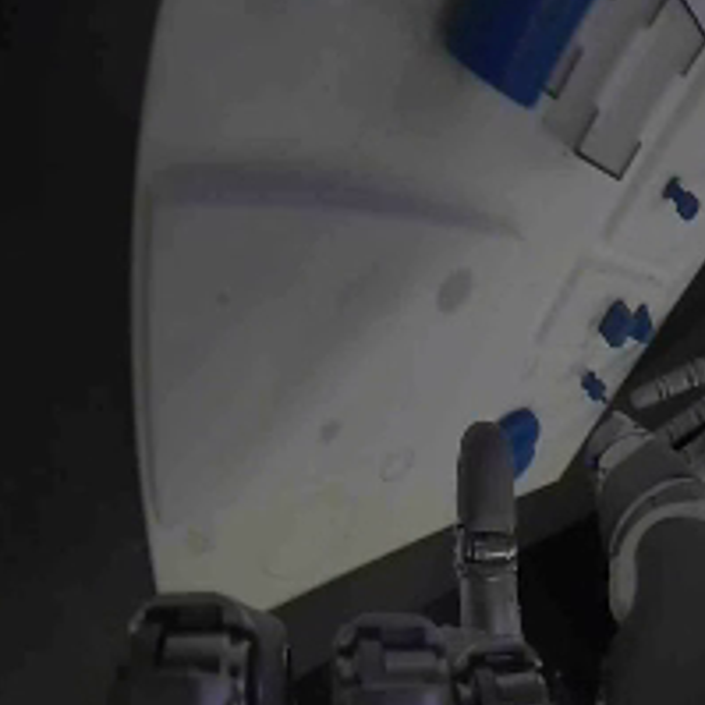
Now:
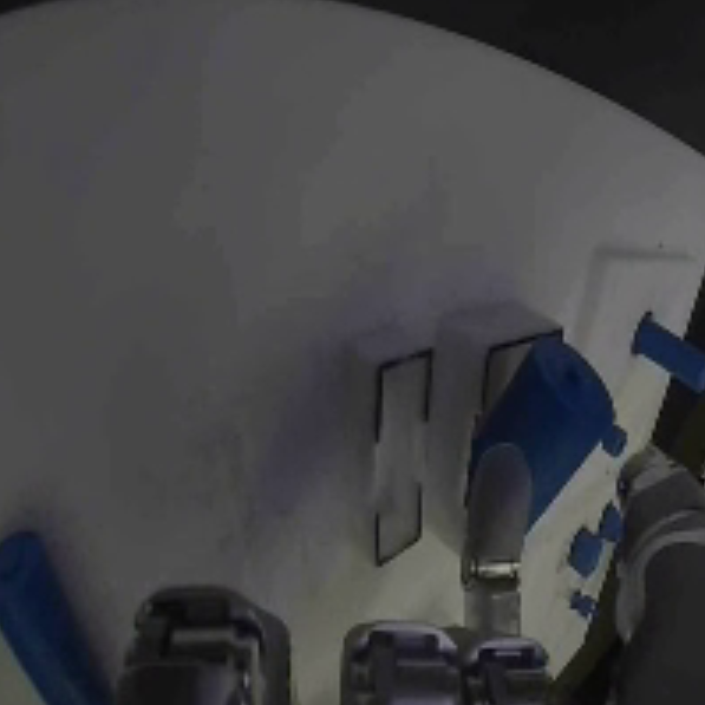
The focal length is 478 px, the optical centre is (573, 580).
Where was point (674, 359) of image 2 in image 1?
out of view
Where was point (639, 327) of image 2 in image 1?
out of view
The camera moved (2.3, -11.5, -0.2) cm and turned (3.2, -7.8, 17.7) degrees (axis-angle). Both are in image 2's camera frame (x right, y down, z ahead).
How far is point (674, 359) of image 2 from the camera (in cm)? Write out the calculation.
Same point in image 1: out of view, so can't triangulate
Estimated depth ≈ 22.9 cm
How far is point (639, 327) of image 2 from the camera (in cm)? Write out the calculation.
Same point in image 1: out of view, so can't triangulate
Estimated depth ≈ 23.4 cm
